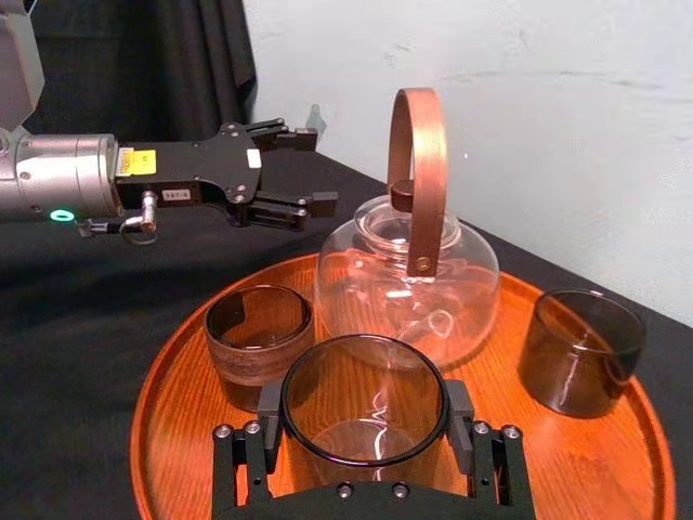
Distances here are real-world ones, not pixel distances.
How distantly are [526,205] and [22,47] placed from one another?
0.438 meters

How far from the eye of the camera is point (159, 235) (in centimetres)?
50.9

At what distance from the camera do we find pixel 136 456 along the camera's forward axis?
0.783ft

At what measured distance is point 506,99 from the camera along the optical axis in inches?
17.45

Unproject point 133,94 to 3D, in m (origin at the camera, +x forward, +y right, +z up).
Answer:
(0.834, -0.424, 0.339)

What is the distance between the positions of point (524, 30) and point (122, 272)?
467mm

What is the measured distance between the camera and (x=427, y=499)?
0.394 ft

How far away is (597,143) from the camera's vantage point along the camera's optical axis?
0.382 metres

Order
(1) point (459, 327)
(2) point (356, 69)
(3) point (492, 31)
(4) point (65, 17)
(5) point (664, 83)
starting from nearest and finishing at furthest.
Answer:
1. (1) point (459, 327)
2. (5) point (664, 83)
3. (3) point (492, 31)
4. (2) point (356, 69)
5. (4) point (65, 17)

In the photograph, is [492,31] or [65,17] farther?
[65,17]

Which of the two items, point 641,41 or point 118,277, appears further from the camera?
point 118,277

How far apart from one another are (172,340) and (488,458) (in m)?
0.257

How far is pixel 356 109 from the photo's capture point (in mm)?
653

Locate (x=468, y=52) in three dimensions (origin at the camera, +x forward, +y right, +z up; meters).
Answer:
(0.463, 0.130, 0.234)

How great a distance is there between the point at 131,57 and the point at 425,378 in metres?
0.892

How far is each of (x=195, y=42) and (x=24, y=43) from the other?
709mm

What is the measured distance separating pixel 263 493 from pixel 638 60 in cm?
40.5

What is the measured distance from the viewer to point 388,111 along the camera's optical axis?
59.6cm

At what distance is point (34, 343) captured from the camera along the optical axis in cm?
35.0

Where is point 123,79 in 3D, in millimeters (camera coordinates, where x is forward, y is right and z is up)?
(810, -431, 359)

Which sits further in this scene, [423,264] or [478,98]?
[478,98]

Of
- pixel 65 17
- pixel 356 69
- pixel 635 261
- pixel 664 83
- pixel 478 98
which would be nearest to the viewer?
pixel 664 83

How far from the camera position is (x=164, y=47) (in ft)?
2.770
